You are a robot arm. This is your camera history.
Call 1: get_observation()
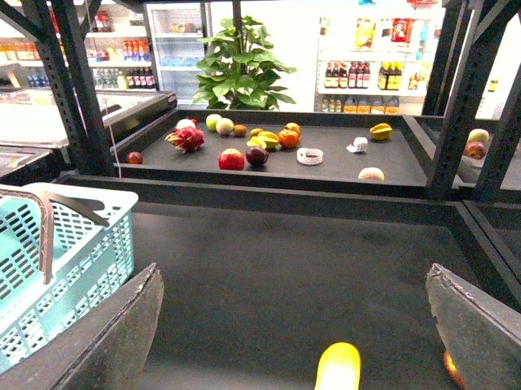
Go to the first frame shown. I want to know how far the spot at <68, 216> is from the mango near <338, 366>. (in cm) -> 59.3 centimetres.
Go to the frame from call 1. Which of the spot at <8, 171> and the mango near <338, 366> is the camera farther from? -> The spot at <8, 171>.
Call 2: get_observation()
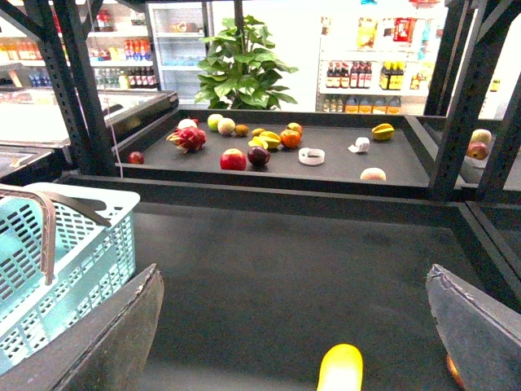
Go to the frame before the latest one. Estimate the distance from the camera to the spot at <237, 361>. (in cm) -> 54.7 centimetres.
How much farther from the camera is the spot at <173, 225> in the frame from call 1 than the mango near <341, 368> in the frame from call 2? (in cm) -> 40.3 centimetres.
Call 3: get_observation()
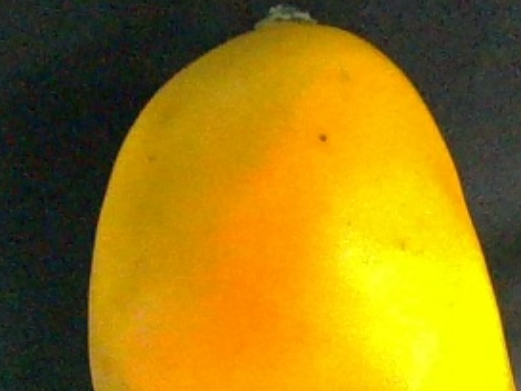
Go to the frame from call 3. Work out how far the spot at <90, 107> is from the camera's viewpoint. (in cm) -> 15.2 centimetres.
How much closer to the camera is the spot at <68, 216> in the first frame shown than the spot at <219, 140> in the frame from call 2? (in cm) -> 73.8 centimetres.
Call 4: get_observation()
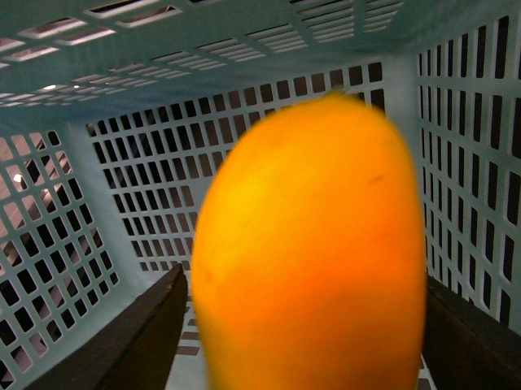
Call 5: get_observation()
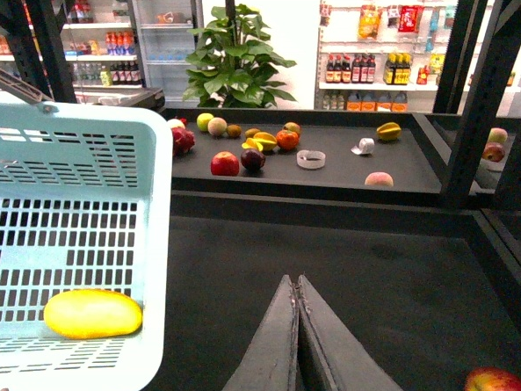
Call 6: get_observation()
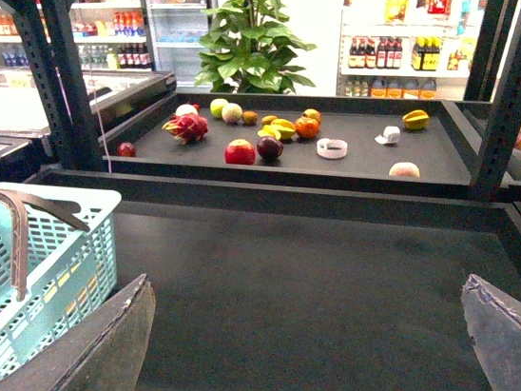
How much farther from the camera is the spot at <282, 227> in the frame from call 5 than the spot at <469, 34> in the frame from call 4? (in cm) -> 75.0 centimetres.
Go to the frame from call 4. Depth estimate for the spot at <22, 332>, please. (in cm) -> 26.9 centimetres.
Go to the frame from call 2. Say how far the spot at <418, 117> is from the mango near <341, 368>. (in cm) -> 132.8 centimetres.
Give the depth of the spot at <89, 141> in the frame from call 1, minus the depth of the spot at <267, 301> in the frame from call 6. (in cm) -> 27.7 centimetres.
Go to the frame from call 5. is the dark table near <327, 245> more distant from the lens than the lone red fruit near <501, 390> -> Yes.
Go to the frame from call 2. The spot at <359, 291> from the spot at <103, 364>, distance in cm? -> 66.8 centimetres.
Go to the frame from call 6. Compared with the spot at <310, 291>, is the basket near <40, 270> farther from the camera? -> No.
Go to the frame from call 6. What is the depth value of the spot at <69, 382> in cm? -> 6.5 centimetres.
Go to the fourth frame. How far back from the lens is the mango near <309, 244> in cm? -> 7.0 centimetres.
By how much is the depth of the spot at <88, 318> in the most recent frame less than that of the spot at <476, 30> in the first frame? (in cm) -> 58.3 centimetres.
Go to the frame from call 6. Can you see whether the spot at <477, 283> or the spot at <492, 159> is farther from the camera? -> The spot at <492, 159>.
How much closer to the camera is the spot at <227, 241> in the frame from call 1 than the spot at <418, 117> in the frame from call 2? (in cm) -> 66.5 centimetres.
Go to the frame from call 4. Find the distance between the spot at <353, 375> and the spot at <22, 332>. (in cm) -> 30.5 centimetres.
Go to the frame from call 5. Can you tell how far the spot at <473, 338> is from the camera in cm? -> 59.6 centimetres.
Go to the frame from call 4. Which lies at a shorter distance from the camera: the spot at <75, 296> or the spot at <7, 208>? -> The spot at <7, 208>.
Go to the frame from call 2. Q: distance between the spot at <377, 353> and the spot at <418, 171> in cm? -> 76.2 centimetres.
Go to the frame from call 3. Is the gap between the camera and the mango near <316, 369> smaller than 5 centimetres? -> No.
